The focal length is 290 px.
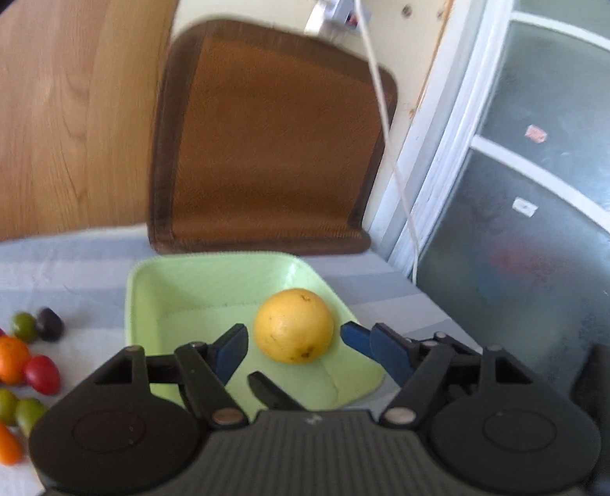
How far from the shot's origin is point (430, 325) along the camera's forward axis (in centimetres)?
34.1

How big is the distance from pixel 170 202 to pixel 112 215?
0.09 meters

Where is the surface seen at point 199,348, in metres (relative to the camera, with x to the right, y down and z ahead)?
(-0.040, 0.037, 0.099)

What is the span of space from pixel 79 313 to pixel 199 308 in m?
0.12

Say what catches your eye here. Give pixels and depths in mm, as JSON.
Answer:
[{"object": "green tray", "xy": [188, 289], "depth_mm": 255}, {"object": "striped counter", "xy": [72, 274], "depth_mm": 252}, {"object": "brown mat", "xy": [275, 148], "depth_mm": 393}, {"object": "yellow lemon", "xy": [293, 325], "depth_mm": 207}]

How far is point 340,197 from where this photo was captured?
1.660ft

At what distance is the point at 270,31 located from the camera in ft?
0.93

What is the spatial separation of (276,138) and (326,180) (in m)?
0.12

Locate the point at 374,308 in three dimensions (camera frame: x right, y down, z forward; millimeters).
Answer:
(85, 74, 346)

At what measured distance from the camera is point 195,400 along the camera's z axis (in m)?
0.06

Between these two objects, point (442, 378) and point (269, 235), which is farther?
point (269, 235)

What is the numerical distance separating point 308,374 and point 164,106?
1.080 feet

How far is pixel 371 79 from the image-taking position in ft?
1.28

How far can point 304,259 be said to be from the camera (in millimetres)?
418

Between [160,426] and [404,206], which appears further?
[404,206]

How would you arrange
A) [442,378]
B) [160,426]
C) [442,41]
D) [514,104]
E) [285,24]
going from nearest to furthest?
[160,426] < [442,378] < [285,24] < [514,104] < [442,41]

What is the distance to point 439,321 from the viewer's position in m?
0.35

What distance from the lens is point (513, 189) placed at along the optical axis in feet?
1.18
